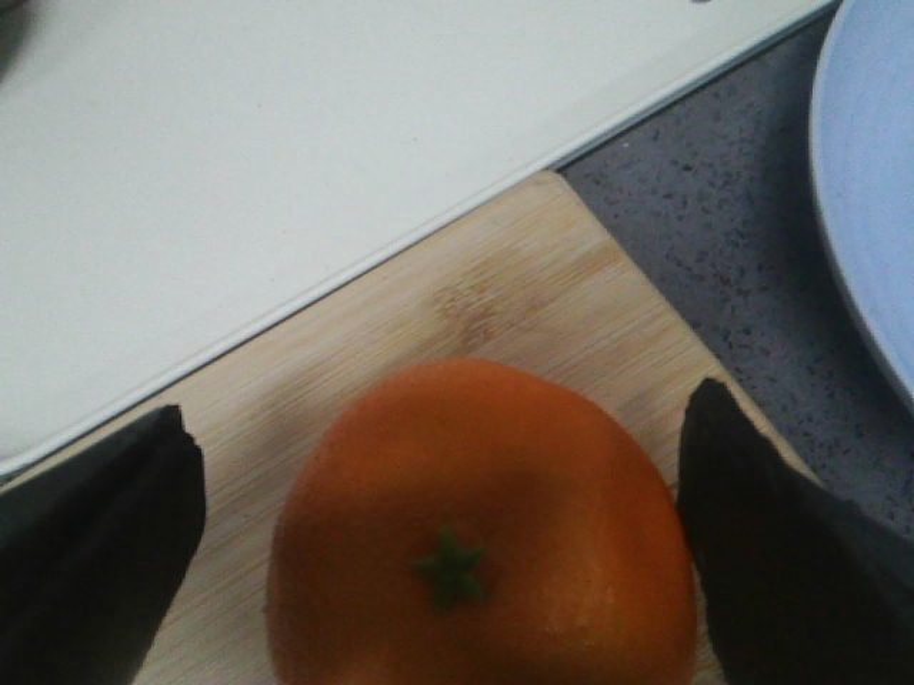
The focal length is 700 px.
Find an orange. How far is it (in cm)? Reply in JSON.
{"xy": [480, 534], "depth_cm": 9.5}
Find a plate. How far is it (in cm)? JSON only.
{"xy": [861, 117], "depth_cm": 19.4}
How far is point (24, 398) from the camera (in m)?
0.19
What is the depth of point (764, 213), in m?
0.20
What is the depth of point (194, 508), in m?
0.10
